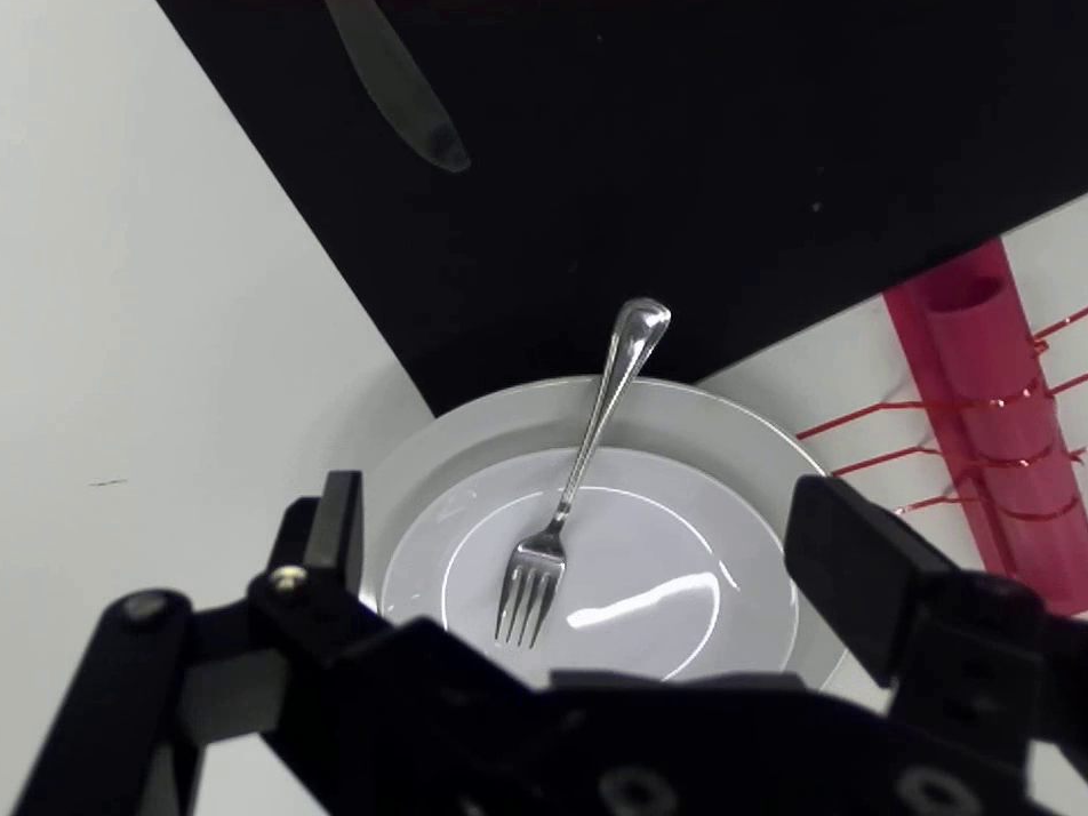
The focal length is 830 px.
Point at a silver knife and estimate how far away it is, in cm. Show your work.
Location: (388, 71)
Edge pixels: (370, 96), (416, 66)
Apparent span = √((416 - 370)² + (96 - 66)²) = 55 px
Real span ≈ 2.0 cm
Distance from the camera = focal length · real span / apparent span = 830 · 2.0 / 55 = 30.2 cm
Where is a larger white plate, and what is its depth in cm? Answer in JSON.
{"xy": [484, 446], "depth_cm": 34.8}
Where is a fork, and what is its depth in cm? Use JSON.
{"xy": [641, 322], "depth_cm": 29.9}
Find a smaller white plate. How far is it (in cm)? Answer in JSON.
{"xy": [672, 608], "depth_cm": 38.5}
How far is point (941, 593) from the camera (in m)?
0.114
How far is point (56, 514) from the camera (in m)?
0.409
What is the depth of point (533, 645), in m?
0.401
